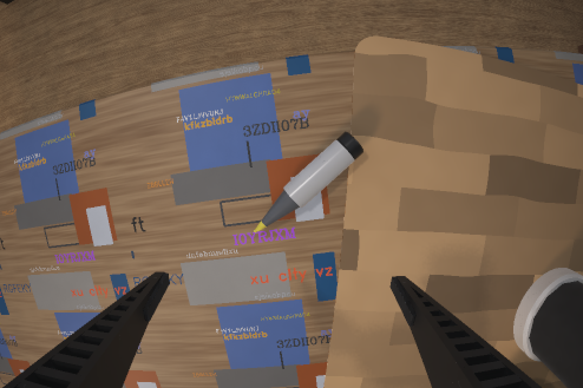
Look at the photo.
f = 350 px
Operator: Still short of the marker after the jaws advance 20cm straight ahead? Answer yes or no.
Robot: no
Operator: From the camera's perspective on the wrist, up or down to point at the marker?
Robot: up
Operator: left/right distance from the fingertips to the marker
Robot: 2.1cm right
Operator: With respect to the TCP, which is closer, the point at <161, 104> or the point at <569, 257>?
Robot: the point at <161, 104>
